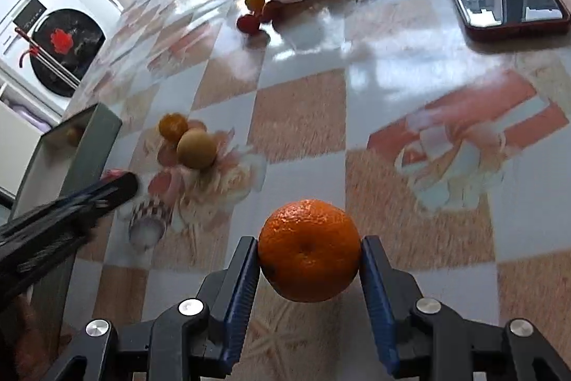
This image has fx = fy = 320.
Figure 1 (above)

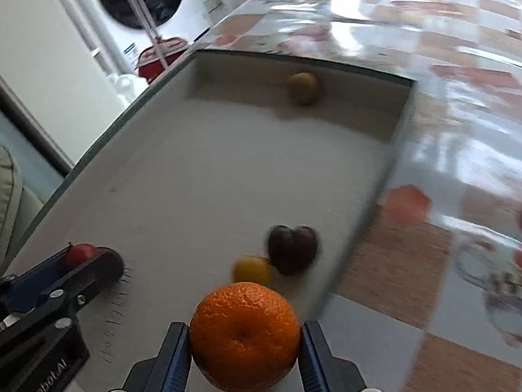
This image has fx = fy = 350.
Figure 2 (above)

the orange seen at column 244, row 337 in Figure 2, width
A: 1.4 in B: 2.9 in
A
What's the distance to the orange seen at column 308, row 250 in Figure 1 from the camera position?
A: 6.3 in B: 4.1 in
B
